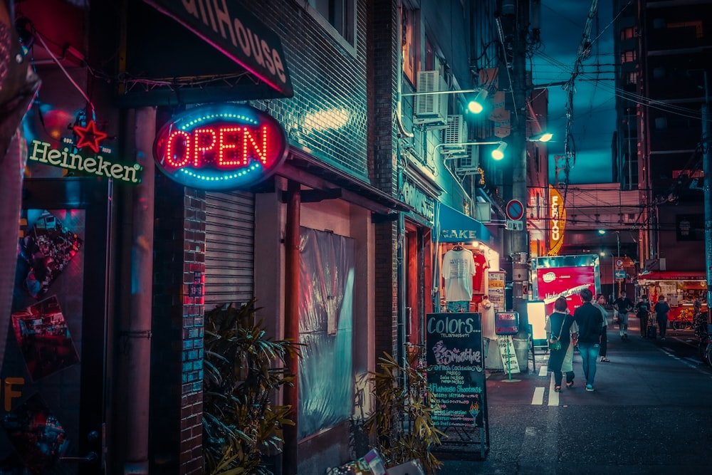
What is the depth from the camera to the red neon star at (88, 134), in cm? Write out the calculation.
Opposite edges: (74, 133), (107, 133)
Real size across the view ≈ 20.4 cm
Size in pixels = 107 - 74 = 33 px
Focal length ≈ 710 px
Depth = focal length · real size / size in pixels = 710 · 20.4 / 33 = 438.9 cm
